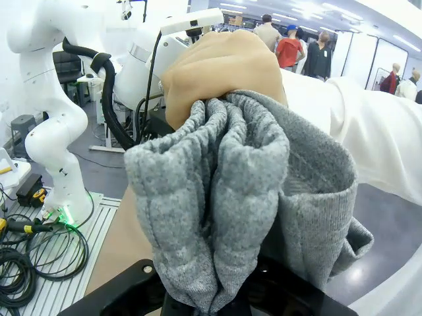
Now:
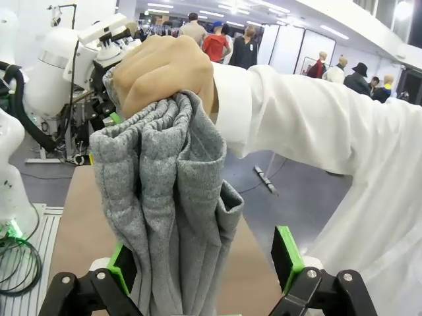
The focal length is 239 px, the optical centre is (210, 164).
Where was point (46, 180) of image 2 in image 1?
[109, 168]
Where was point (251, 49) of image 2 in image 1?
[325, 56]
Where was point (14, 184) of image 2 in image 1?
[71, 172]
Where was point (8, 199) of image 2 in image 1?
[63, 186]
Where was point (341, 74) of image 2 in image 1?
[413, 88]
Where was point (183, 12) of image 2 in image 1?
[256, 13]
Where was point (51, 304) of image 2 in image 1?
on the gripper
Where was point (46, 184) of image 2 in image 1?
[108, 172]
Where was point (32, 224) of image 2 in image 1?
[85, 213]
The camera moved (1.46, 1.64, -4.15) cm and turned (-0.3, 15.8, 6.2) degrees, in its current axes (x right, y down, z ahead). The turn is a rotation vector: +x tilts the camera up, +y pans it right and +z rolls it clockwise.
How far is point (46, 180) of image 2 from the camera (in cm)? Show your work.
Same point in image 1: (109, 168)
Lens distortion: too large to triangulate
Depth ~ 195.4 cm
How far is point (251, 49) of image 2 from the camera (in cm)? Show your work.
Same point in image 1: (325, 56)
Lens distortion: too large to triangulate
Depth ~ 411.1 cm
